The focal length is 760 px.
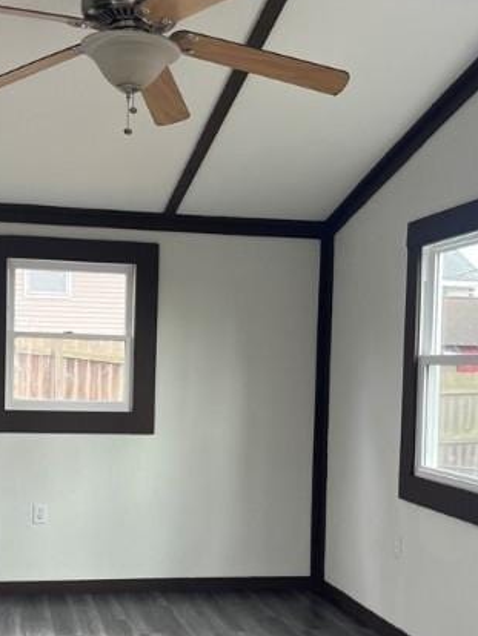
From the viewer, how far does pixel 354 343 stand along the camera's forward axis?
4686mm

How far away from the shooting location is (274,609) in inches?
176

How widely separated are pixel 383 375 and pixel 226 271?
1229 mm

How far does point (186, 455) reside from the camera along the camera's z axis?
4.75m

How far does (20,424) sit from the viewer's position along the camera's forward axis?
4.47 meters

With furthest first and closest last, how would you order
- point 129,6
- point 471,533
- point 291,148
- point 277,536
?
point 277,536 → point 291,148 → point 471,533 → point 129,6

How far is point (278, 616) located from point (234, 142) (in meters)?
2.69

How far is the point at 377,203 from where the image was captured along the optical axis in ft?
14.7

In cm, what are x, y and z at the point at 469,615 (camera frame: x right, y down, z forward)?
(103, 133, 338)

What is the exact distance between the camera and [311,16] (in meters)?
3.12

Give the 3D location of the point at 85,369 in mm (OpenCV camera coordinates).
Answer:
(-961, 322, 4650)

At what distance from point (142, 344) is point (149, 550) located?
131cm

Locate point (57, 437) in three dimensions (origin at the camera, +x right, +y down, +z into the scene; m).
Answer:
(-1.12, 0.74, 4.55)

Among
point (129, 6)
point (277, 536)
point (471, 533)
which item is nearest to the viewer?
point (129, 6)

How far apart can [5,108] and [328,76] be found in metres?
1.85

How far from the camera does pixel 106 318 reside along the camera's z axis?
4720mm

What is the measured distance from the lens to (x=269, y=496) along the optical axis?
488 centimetres

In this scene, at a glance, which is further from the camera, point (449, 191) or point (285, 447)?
point (285, 447)

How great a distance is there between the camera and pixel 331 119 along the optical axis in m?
3.89

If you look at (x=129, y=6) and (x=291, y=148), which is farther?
(x=291, y=148)

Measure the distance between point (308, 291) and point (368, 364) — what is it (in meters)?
0.76

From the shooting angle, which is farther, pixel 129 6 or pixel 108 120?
pixel 108 120

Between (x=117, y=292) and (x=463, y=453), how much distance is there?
2.28 metres
